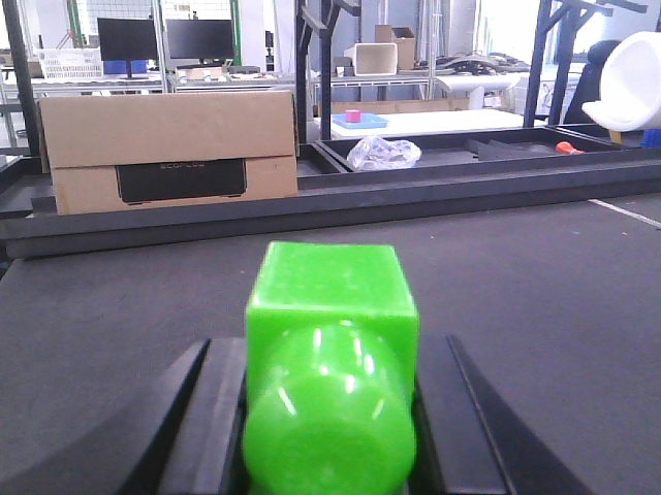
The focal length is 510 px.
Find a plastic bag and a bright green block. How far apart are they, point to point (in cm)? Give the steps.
Plastic bag: at (375, 154), depth ~ 176.1 cm
Bright green block: at (332, 314), depth ~ 8.8 cm
Gap across the image ~ 32.5 cm
Depth gap = 176.1 - 8.8 = 167.3 cm
Total distance = sqrt(gap across the image**2 + depth gap**2) = sqrt(32.5**2 + 167.3**2) = 170.4 cm
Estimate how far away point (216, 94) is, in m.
0.927
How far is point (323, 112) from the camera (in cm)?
194.5
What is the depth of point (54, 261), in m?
0.911
